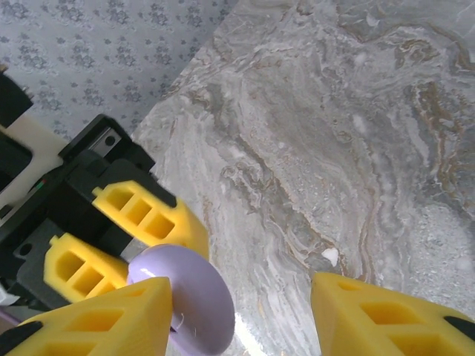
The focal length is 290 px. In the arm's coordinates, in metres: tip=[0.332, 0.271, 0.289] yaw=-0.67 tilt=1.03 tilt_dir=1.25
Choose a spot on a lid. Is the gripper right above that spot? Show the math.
Lid: at (189, 297)
Spot straight below the gripper: (371, 317)
Error right in the image ≈ -0.021 m
Error up in the image ≈ -0.003 m
Image right, in the arm's axes = (cos(yaw), sin(yaw)) = (cos(-0.67), sin(-0.67)) = (0.784, -0.621)
Image up, in the arm's axes = (-sin(yaw), cos(yaw)) = (0.621, 0.784)
Move = error right * image right + error up * image up = -0.021 * (0.784, -0.621) + (-0.003) * (0.621, 0.784) = (-0.018, 0.011) m
Goal = tip + move = (0.332, 0.271) + (-0.018, 0.011) = (0.314, 0.282) m
Length of the move = sqrt((-0.018)^2 + 0.011^2) = 0.021 m
Lined up (within 0.02 m)? 0.021 >= 0.02, so no
